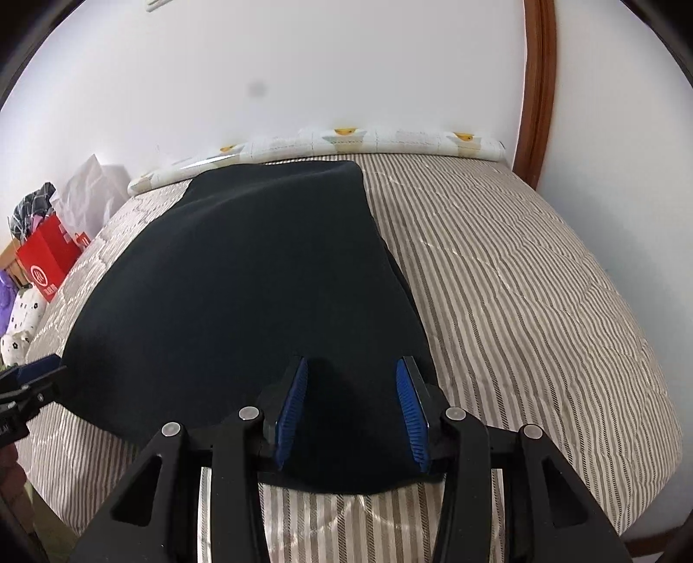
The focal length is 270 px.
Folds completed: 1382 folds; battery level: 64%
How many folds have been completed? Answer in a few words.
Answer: 1382 folds
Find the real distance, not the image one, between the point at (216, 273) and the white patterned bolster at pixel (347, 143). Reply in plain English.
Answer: The distance is about 424 mm.
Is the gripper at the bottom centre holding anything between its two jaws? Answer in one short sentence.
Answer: No, its jaws are open with nothing held between them.
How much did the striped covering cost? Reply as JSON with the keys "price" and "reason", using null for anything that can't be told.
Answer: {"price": null, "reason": "The photo does not show what the striped covering cost."}
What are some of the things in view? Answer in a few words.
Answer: Black cloth, white patterned roll, red bag or box, white plastic bag
